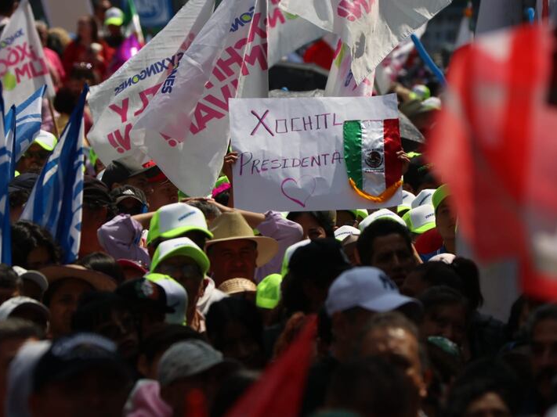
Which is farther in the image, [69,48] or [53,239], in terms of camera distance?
[69,48]

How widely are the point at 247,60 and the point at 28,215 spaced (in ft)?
8.99

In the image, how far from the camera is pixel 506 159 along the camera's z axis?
7.76 metres

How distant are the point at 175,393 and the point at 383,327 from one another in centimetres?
74

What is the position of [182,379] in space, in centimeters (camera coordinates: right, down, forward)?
(-33, 58, 1029)

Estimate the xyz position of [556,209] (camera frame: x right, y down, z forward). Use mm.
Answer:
(706, 2, 7668)

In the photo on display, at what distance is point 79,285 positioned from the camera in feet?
44.6

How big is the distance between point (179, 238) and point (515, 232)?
269 inches

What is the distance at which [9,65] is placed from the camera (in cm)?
2309

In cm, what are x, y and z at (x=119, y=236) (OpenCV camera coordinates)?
(-85, 15, 1611)

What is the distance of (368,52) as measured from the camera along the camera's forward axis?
1808cm

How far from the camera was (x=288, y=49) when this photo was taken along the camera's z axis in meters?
19.5

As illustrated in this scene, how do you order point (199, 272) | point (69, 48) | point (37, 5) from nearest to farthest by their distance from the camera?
1. point (199, 272)
2. point (69, 48)
3. point (37, 5)

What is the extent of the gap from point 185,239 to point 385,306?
325 cm

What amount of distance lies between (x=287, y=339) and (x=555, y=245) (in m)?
4.17

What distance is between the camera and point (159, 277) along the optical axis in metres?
13.4

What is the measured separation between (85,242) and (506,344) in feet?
14.2

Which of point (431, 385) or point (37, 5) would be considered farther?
point (37, 5)

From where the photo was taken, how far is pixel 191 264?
46.1 ft

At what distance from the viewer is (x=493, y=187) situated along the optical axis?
7856mm

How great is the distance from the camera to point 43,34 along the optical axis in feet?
93.8

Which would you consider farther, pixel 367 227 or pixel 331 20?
pixel 331 20

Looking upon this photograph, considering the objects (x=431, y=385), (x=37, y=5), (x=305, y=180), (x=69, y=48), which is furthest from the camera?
(x=37, y=5)
